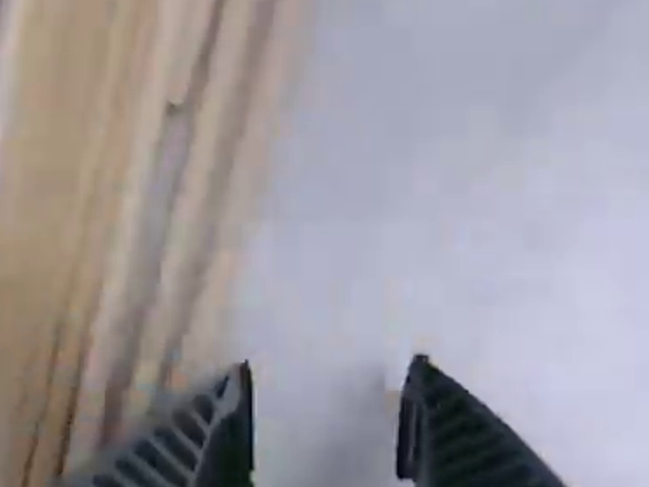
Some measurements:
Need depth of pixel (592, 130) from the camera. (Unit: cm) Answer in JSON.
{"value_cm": 13.0}

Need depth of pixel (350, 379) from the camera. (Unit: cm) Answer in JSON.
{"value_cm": 14.4}

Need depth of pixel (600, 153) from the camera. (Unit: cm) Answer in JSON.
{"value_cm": 13.0}

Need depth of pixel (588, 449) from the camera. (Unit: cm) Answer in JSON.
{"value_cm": 13.8}

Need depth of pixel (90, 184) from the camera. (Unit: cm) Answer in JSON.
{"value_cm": 14.6}

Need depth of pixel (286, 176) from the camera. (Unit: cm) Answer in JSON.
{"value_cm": 14.0}

